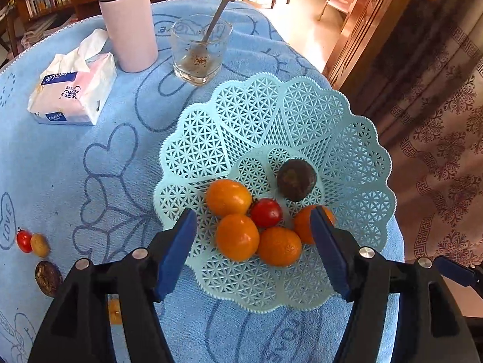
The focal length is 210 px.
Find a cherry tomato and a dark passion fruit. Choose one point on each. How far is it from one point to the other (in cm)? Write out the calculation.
Cherry tomato: at (266, 213), depth ≈ 17.9 cm
Dark passion fruit: at (296, 180), depth ≈ 19.3 cm
Gap in the image plane ≈ 3.9 cm
Depth gap = 19.3 − 17.9 = 1.4 cm
Straight-line distance = √(gap in the image plane² + depth gap²) = √(3.9² + 1.4²) = 4.1 cm
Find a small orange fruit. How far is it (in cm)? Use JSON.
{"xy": [115, 312], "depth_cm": 12.5}
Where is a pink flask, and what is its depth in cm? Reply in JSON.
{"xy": [127, 16], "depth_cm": 17.6}
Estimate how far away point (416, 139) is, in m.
0.543
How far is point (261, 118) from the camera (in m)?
0.223
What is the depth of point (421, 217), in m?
0.524
